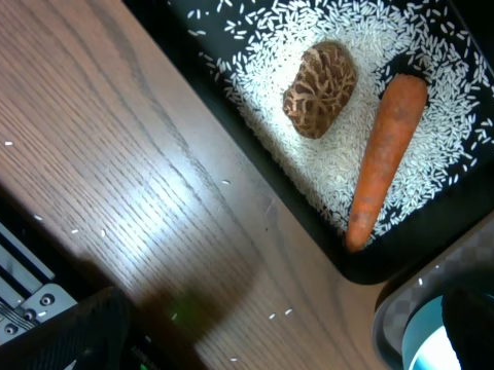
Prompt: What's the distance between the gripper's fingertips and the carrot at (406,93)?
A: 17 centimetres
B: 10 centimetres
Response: A

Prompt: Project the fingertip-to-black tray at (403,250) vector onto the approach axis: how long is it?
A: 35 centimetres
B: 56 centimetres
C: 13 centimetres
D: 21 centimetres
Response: C

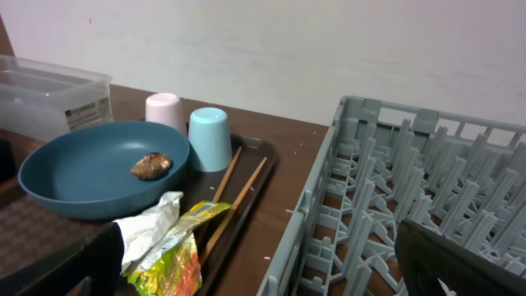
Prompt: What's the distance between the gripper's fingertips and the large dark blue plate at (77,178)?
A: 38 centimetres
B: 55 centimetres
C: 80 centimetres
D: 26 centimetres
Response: A

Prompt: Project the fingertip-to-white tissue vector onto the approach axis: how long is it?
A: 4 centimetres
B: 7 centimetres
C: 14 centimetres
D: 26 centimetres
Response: C

